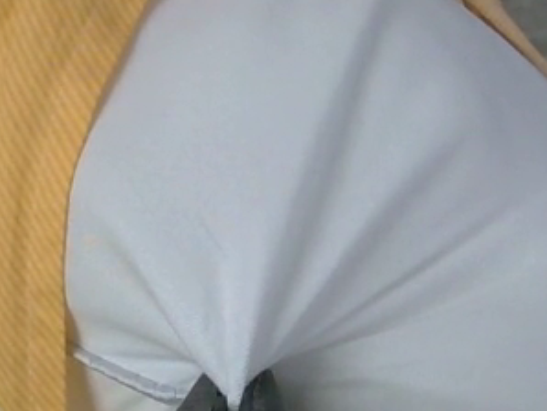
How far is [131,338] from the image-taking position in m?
0.15

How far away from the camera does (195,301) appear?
0.14 m

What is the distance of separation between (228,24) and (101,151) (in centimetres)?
4.4

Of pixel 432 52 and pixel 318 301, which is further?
pixel 432 52

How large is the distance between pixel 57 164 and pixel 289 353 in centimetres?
7.0

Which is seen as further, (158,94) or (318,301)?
(158,94)

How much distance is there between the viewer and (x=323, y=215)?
0.15 m

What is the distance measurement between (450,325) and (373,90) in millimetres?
56

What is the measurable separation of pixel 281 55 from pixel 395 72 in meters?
0.03

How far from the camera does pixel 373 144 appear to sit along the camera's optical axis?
0.16m

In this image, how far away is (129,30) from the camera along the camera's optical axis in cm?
17.8

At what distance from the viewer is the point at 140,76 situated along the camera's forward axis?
17.4 cm

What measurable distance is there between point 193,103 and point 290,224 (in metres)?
0.04

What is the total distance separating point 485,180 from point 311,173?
0.133ft

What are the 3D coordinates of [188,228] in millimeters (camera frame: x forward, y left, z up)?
(153, 18, -5)

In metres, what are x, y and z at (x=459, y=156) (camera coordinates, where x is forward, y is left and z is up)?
(0.164, -0.042, 0.011)

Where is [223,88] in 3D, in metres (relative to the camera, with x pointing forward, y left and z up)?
(0.169, 0.012, 0.026)

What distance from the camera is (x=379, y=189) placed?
15.7cm

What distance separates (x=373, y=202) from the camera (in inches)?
6.14

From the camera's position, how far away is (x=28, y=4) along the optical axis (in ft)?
0.59
